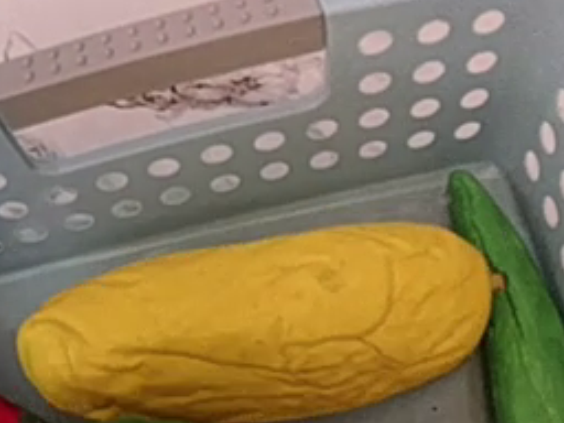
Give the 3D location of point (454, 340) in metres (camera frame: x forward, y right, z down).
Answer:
(0.187, 0.044, 0.031)

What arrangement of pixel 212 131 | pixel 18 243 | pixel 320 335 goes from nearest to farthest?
pixel 320 335, pixel 212 131, pixel 18 243

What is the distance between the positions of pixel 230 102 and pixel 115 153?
70mm

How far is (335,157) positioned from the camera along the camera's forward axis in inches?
8.63

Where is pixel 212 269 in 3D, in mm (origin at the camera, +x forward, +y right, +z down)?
(184, -17, 14)

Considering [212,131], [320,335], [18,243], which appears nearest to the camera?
[320,335]

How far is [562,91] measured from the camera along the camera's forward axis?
7.33 inches

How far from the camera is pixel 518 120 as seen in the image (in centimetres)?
21.3

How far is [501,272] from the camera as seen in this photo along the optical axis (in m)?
0.207

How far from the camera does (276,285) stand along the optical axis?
0.178m

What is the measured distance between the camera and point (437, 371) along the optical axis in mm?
189

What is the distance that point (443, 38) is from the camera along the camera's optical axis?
0.182 m

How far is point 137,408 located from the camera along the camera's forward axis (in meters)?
0.178

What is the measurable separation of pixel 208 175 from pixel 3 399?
8.7 cm

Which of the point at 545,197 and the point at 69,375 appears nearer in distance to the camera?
the point at 69,375

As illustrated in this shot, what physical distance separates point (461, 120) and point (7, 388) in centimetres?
15.8

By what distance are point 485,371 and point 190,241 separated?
0.318ft

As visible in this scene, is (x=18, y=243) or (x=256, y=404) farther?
(x=18, y=243)

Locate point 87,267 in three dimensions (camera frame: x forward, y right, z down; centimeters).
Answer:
(23.1, -6.1, 1.7)

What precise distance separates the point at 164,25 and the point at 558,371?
0.132 m

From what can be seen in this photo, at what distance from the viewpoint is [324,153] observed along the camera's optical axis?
215mm

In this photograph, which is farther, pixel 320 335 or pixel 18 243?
pixel 18 243
